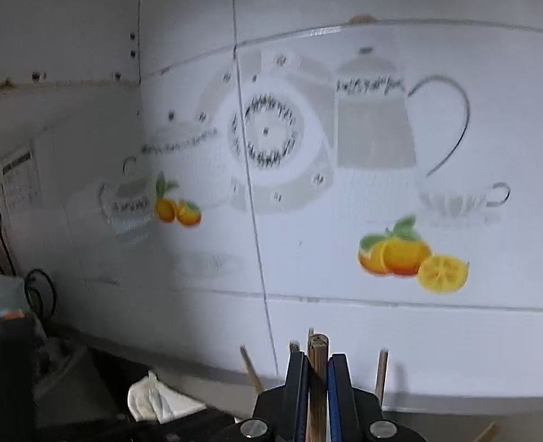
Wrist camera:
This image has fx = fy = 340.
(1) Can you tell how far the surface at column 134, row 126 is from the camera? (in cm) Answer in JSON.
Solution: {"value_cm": 35.7}
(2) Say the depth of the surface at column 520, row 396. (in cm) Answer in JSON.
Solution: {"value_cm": 24.9}
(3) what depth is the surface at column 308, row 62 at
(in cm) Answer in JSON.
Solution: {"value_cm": 26.6}
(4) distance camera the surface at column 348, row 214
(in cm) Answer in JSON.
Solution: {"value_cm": 28.7}
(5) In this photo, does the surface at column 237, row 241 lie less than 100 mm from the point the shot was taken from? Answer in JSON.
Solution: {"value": false}
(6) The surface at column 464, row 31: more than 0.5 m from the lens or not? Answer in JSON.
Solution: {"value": false}
